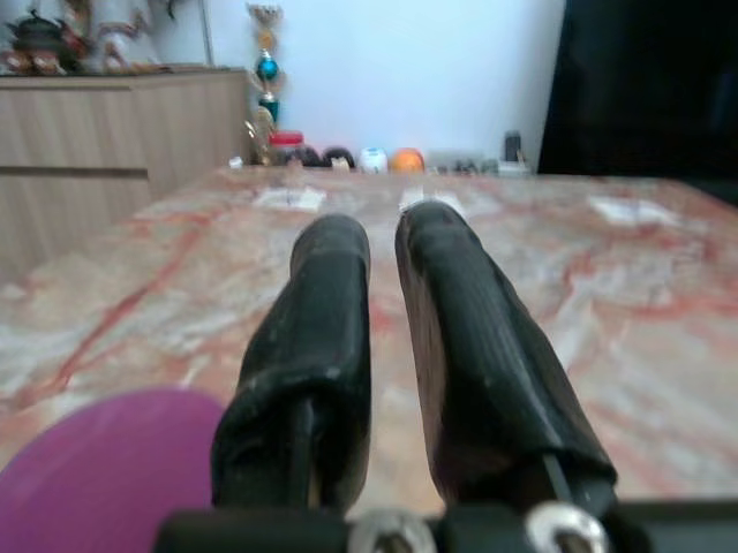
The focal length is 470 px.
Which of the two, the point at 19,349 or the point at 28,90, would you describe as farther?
the point at 28,90

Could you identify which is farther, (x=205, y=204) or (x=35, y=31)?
(x=35, y=31)

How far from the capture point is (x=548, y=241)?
587 mm

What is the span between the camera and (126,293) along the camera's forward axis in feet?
1.429

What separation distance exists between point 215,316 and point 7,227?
3.160 feet

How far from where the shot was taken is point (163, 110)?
37.69 inches

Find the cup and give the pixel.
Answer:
(104, 471)

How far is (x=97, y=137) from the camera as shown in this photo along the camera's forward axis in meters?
0.919

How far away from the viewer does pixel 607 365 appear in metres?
0.346

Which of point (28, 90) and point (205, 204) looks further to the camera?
point (28, 90)

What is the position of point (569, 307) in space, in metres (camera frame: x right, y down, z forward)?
(0.184, 0.031, 0.428)

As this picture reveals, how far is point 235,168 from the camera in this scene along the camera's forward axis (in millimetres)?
902

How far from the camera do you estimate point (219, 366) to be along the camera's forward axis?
1.104 ft

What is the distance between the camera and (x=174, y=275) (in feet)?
1.555

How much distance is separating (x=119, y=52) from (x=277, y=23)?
451mm

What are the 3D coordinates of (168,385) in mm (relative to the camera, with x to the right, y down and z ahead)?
(-138, 77, 317)

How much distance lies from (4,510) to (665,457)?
30.8 cm

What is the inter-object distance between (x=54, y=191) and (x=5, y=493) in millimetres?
1065
